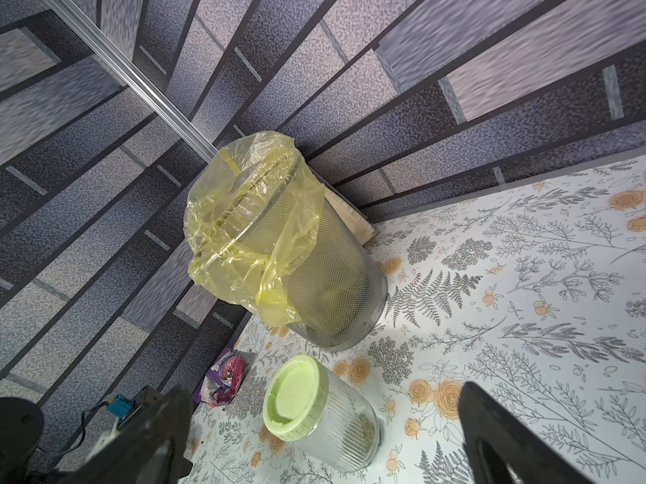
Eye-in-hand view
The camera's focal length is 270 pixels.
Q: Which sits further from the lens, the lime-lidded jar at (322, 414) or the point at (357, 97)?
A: the point at (357, 97)
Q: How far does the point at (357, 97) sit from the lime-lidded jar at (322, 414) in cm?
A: 48.8 cm
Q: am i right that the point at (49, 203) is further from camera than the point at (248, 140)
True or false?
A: true
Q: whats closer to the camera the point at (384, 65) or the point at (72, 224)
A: the point at (384, 65)
